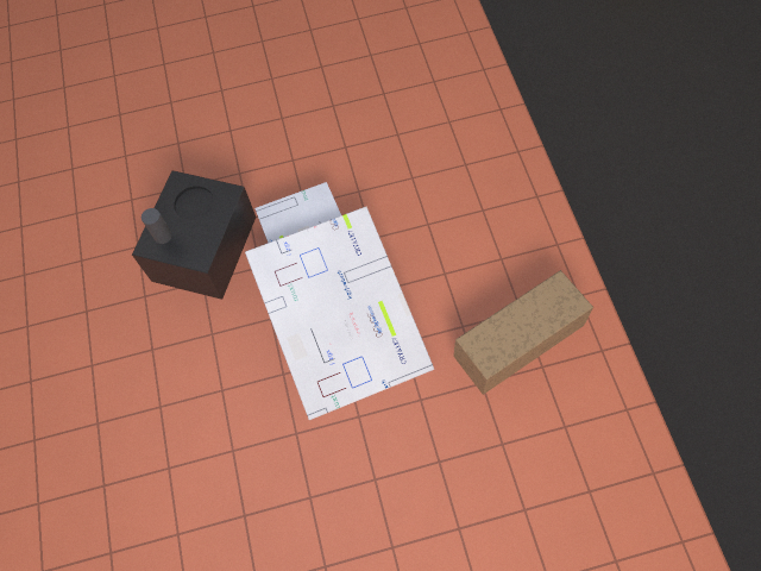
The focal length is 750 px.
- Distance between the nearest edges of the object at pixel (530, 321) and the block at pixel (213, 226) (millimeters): 182
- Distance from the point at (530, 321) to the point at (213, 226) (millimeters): 240
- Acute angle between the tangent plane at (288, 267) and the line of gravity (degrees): 75
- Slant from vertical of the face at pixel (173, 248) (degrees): 89
